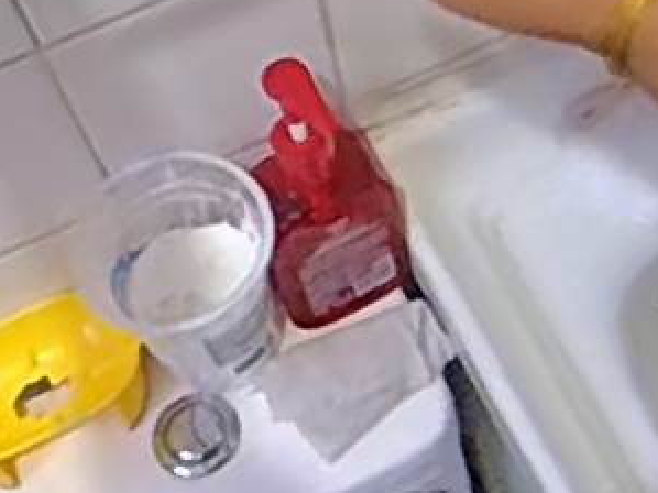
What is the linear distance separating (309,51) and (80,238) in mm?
190

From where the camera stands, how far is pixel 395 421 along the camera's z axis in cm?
89.8

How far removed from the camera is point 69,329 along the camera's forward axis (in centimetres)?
91.0

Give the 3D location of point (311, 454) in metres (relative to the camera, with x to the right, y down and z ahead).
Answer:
(-0.012, 0.139, 0.896)

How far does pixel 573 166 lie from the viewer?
34.98 inches

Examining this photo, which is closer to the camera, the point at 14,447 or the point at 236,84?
the point at 236,84

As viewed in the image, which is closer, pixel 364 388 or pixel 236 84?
pixel 236 84

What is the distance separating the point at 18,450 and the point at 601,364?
0.386 meters

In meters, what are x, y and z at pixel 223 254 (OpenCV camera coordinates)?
(-0.068, 0.005, 0.867)

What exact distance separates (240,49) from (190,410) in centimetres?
26.6

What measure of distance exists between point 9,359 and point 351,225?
24.9 cm

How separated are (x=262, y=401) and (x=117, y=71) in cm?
26.3

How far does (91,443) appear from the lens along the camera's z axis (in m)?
0.909

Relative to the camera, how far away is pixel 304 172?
32.10 inches

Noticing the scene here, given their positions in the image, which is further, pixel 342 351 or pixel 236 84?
pixel 342 351

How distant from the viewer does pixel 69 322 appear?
0.908m

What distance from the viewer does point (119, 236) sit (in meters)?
0.862

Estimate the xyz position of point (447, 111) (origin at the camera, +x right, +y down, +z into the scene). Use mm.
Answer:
(78, -89, 881)

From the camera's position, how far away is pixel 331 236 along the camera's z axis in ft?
2.804

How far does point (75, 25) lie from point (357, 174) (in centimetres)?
22.7

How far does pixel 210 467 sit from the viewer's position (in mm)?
910
